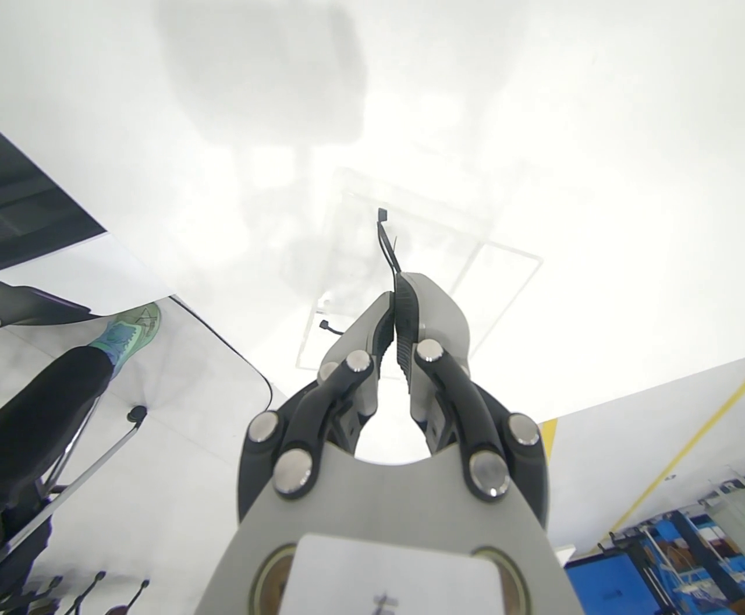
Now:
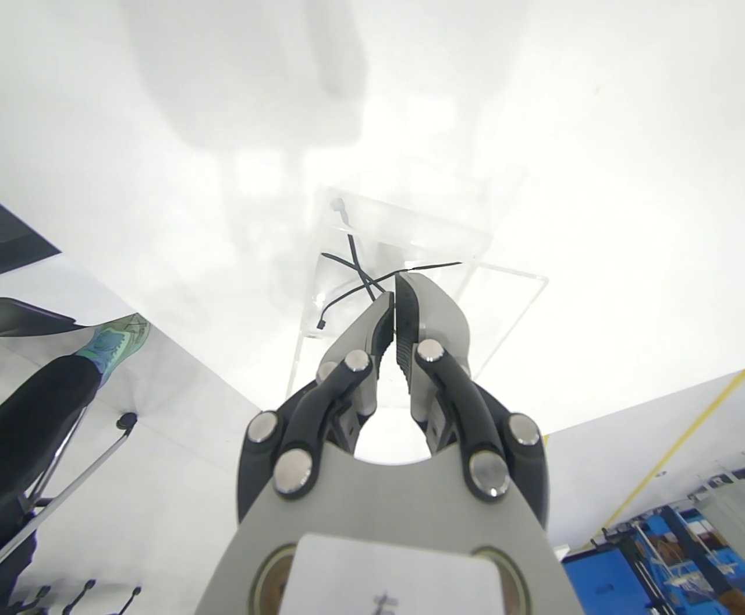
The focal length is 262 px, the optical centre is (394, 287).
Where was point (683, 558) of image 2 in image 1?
[694, 565]
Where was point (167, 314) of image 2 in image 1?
[185, 282]
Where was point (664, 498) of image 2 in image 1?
[674, 502]
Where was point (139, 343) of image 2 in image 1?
[150, 336]
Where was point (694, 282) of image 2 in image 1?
[699, 260]
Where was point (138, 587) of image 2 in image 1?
[146, 580]
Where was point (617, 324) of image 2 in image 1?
[621, 303]
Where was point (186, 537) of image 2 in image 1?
[193, 531]
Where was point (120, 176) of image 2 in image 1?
[145, 142]
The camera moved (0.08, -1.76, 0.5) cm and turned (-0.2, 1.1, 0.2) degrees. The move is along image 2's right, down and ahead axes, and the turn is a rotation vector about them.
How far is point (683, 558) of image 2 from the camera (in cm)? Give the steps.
Same point in image 1: (694, 565)
Lens distortion: too large to triangulate
Depth ≈ 321.1 cm
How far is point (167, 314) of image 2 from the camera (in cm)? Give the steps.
Same point in image 1: (185, 282)
Lens distortion: small
Without the rotation = (185, 282) rotated by (0.2, -1.1, -0.2) degrees = (177, 282)
Parallax in y = 282 - 314 = -32 px
Pixels from centre = 282 - 287 = -5 px
Depth = (focal length * move down - pixels from centre * move ahead) / parallax = (262 * (-1.76) - (-5) * 0.5) / (-32) = (-461.12 - (-2.5)) / (-32) = -458.62 / (-32) = 14.3 cm
